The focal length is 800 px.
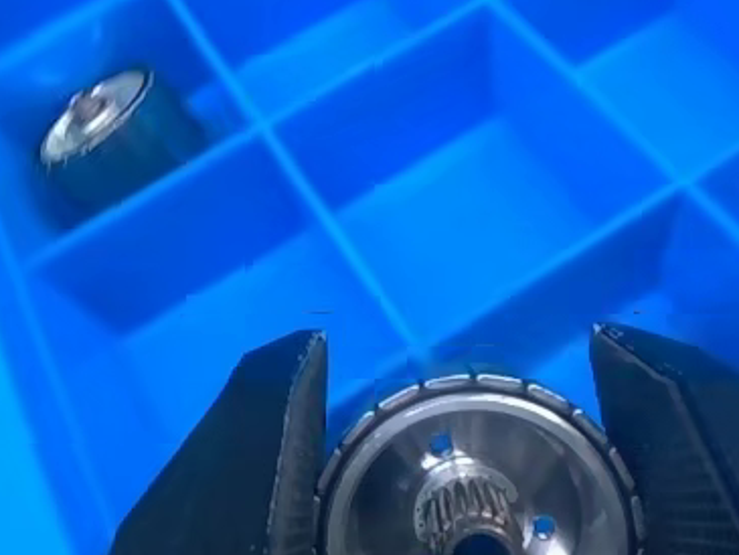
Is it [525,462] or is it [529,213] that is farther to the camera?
[529,213]

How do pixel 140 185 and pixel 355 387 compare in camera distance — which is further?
pixel 140 185

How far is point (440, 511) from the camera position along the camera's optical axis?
82mm

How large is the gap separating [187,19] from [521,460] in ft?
0.429

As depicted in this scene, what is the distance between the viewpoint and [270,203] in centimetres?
16.3

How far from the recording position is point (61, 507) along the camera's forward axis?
102 millimetres

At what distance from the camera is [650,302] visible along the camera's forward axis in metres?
0.149

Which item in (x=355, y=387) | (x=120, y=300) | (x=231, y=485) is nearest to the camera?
(x=231, y=485)

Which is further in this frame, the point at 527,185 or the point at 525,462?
the point at 527,185

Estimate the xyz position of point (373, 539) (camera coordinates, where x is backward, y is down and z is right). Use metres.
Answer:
(-0.086, 0.029, 0.000)

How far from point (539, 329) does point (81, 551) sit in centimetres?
8.2

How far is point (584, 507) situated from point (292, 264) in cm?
9.9

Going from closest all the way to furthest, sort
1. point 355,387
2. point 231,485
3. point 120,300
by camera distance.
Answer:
1. point 231,485
2. point 355,387
3. point 120,300

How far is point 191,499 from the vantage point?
0.065 meters

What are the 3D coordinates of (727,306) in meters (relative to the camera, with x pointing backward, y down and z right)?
(-0.133, 0.005, 0.061)

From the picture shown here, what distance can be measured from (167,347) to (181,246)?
0.071 feet

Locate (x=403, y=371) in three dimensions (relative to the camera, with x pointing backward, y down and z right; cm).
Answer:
(-12.7, 1.5, 0.6)

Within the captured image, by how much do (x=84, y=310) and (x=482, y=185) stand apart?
85 mm

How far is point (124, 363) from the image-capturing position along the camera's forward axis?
16.1cm

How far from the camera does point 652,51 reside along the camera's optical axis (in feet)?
0.590

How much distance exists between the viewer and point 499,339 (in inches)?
5.35

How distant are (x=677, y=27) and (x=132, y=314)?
13.7 cm

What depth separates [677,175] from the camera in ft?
0.430
